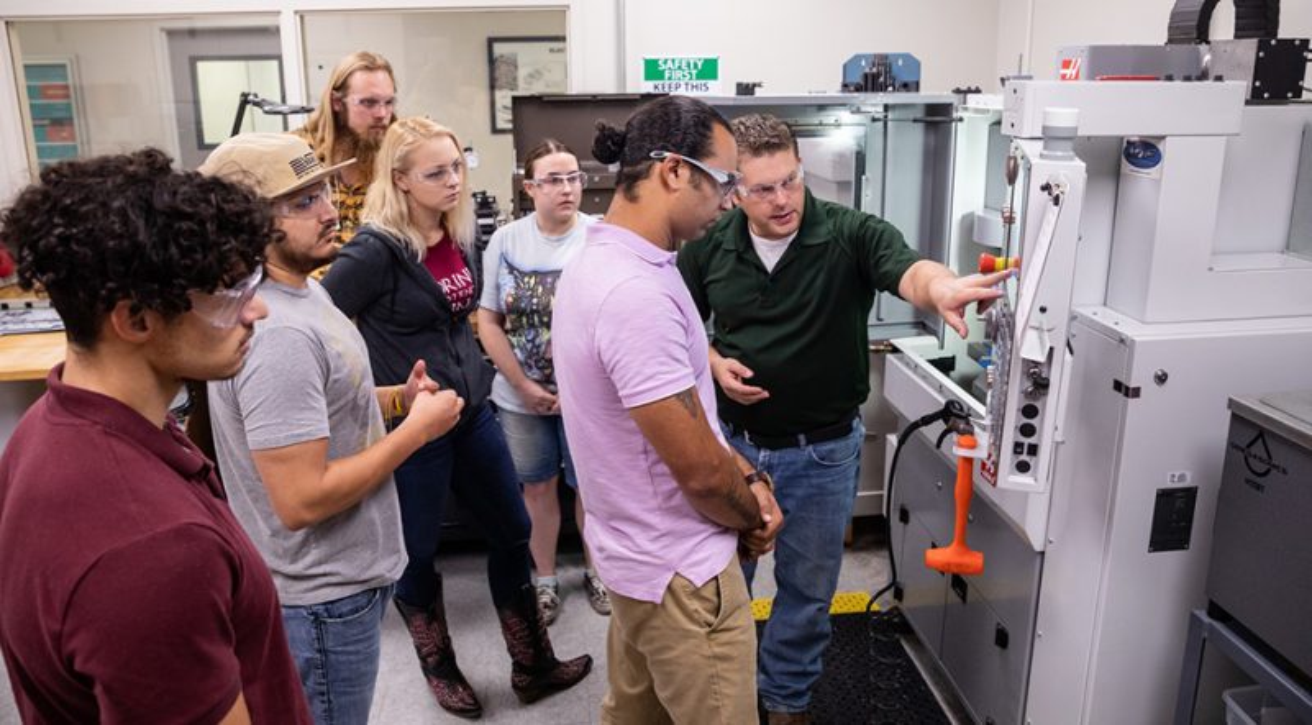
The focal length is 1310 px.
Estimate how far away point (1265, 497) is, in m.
2.619
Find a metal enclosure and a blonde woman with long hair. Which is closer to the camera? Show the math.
Metal enclosure: at (840, 169), depth ~ 431.7 cm
Blonde woman with long hair: at (471, 458), depth ~ 345.9 cm
Depths: 345.9 < 431.7
Answer: blonde woman with long hair
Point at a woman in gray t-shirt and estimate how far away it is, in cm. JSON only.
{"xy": [528, 353], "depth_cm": 393.1}
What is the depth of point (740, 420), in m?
3.316
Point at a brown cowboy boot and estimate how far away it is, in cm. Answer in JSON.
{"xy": [535, 652], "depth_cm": 371.2}
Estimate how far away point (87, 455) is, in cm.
187.0
